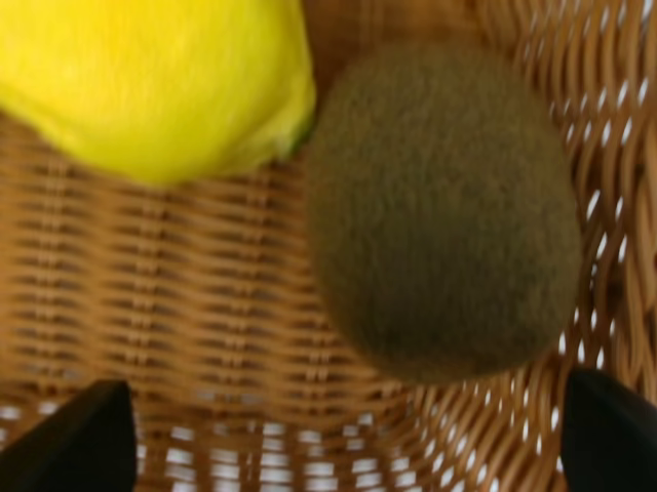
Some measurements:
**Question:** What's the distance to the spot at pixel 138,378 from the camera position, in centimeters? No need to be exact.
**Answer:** Estimated at 20 centimeters.

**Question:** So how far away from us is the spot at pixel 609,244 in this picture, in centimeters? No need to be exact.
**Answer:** Its depth is about 15 centimeters.

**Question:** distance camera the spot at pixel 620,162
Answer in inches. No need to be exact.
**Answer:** About 6 inches.

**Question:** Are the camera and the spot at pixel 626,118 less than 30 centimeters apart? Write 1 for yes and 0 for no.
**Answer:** 1

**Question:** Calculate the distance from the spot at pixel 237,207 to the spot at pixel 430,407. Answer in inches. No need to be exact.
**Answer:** 4 inches or so.

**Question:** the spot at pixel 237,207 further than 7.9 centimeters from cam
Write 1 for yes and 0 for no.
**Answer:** 1

